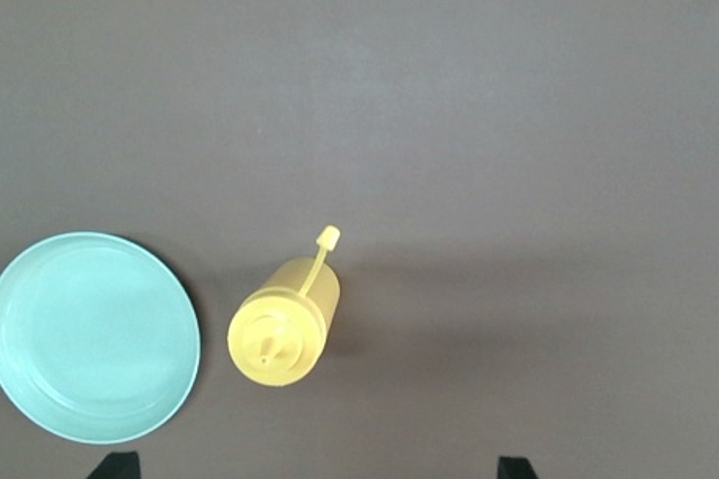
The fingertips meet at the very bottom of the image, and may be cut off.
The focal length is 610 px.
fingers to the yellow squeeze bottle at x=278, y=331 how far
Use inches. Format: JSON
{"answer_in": 9.0}
